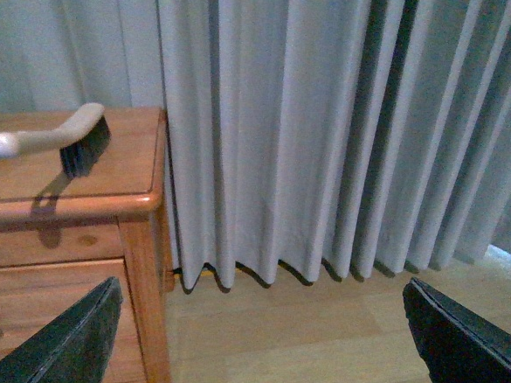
The wooden nightstand at [37, 236]: left or right of the hand?
Left
How far sideways must you move the gripper to be aligned with the hand brush at [80, 138]?
Left 20.3 centimetres
How far forward until the jaws are level with the wooden nightstand at [37, 236]?
Around 26.5 centimetres
